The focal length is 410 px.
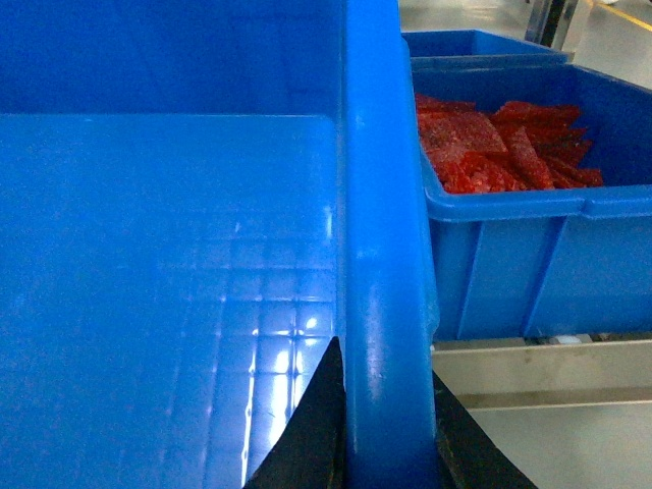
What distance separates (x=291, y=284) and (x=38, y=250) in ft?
0.554

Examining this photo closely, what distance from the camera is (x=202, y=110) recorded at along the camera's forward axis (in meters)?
0.298

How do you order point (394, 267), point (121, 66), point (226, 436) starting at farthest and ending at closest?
1. point (121, 66)
2. point (226, 436)
3. point (394, 267)

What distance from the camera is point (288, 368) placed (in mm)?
228

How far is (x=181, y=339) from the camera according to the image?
23.7 cm

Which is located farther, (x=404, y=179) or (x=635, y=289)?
(x=635, y=289)

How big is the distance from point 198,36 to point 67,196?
0.142m

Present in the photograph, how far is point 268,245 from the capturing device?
265 mm

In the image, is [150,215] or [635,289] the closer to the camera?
[150,215]

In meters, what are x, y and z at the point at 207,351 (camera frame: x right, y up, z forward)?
(-0.072, -0.057, 0.233)

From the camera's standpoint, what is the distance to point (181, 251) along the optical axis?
263mm

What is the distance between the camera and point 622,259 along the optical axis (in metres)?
0.353

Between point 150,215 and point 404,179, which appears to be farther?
point 150,215

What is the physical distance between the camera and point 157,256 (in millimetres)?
262

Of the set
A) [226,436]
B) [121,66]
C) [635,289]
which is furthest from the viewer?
[635,289]

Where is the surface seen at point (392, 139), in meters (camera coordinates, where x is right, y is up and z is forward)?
(0.014, 0.026, 0.095)

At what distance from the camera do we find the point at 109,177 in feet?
0.939

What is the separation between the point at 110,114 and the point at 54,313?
152 millimetres

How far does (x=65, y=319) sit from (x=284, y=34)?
0.216 meters

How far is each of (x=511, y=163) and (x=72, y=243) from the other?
55.0 cm

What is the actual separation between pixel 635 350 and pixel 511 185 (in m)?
0.232

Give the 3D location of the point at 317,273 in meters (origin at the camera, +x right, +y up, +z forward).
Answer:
(-0.010, -0.013, 0.255)

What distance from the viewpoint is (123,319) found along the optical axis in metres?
0.243
